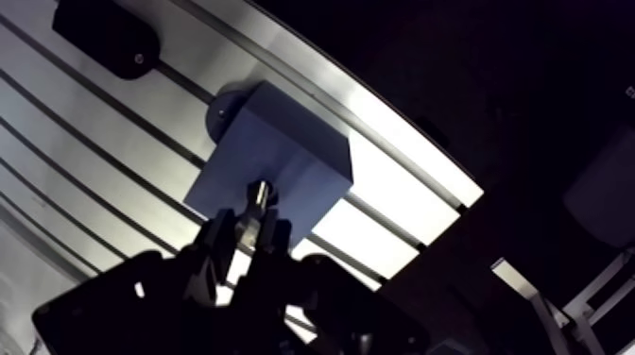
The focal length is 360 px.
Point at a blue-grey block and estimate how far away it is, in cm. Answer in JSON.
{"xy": [279, 147], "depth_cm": 19.3}
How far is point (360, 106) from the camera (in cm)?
24.9
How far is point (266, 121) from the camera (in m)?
0.188
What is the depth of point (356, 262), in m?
0.324
